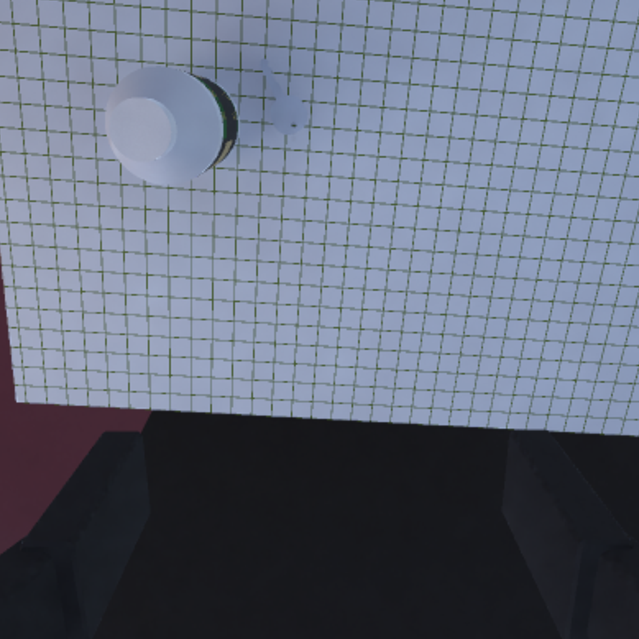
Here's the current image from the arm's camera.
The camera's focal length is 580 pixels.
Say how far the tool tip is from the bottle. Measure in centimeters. 23.6 centimetres
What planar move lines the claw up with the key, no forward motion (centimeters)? Left: 2.9 centimetres; up: 8.4 centimetres
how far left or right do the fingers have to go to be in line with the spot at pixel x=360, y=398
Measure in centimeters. Right: 3.1 centimetres
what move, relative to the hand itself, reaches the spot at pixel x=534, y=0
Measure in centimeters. Right: 14.6 centimetres; up: 15.3 centimetres; forward: 34.7 centimetres
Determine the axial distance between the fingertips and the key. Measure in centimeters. 34.1 centimetres
